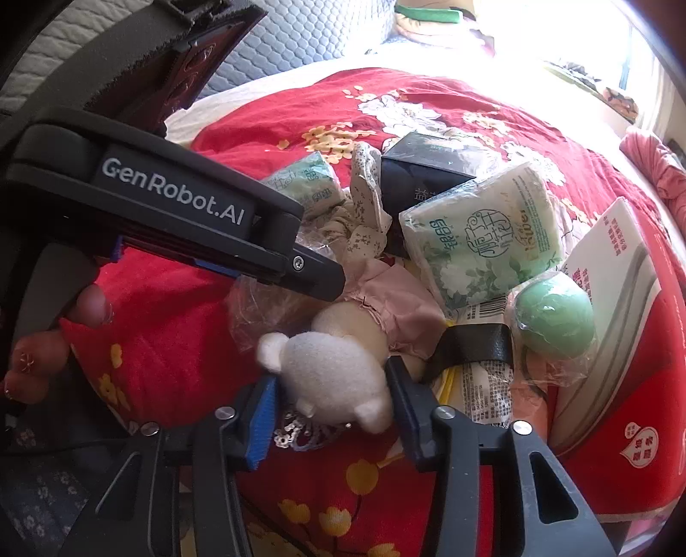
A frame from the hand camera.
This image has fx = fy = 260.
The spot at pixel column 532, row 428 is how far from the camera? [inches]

2.4 in

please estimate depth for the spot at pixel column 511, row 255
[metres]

0.102 m

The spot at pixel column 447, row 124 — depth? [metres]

0.306 m

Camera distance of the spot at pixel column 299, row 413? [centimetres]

10.1 cm

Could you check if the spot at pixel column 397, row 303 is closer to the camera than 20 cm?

yep

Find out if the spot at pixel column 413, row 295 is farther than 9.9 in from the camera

nope

